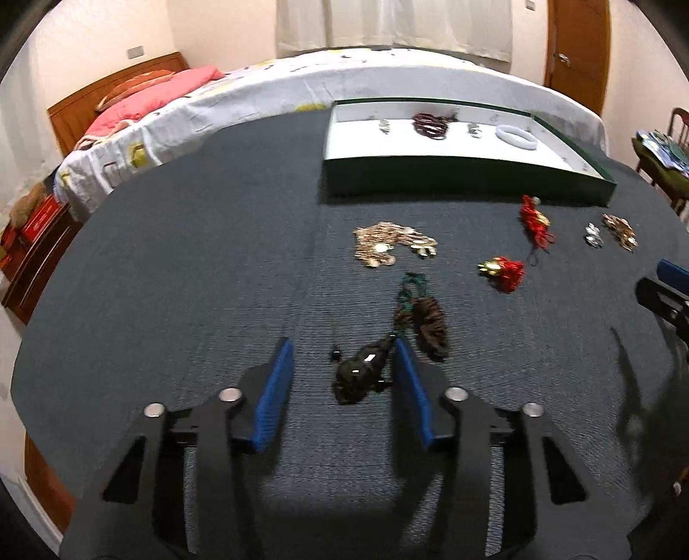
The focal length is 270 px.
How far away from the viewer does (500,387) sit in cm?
10.6

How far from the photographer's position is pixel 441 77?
1.380 feet

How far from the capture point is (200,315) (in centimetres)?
14.8

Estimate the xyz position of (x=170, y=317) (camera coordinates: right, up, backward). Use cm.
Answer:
(-11.7, -2.6, -14.9)

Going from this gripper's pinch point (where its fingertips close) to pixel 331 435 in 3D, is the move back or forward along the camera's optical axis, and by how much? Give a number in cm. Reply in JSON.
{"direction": "back", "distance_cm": 2.8}

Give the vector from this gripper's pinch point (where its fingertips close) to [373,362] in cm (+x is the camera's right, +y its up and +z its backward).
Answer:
(1.3, -0.3, 1.6)

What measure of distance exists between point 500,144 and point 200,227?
358 mm

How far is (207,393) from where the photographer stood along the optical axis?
4.58 inches

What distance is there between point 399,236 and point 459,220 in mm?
51

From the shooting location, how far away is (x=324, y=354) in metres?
0.128

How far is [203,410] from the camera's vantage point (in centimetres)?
6.4

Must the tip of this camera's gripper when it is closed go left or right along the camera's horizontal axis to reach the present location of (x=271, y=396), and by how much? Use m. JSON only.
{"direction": "left", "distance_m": 0.024}

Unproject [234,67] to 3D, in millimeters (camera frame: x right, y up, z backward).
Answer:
(-829, 1580, -1387)

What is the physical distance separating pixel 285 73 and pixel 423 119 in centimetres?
46.6

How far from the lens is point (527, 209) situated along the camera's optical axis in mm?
170

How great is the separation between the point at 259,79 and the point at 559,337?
0.775 meters

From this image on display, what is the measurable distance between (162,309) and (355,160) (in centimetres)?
17.5

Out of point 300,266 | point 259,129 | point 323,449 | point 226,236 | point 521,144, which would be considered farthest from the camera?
point 259,129

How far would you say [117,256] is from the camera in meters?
0.202

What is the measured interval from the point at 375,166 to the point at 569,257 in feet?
0.547

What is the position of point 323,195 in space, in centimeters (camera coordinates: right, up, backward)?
(-1.8, 6.8, -21.2)

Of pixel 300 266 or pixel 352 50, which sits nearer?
pixel 300 266

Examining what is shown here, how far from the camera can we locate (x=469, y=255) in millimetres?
159

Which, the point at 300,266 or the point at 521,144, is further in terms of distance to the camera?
the point at 521,144

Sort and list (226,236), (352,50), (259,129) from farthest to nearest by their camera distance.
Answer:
(352,50)
(259,129)
(226,236)

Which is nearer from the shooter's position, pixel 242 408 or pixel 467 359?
pixel 242 408

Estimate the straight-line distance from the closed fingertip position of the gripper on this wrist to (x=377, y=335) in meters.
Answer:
0.018
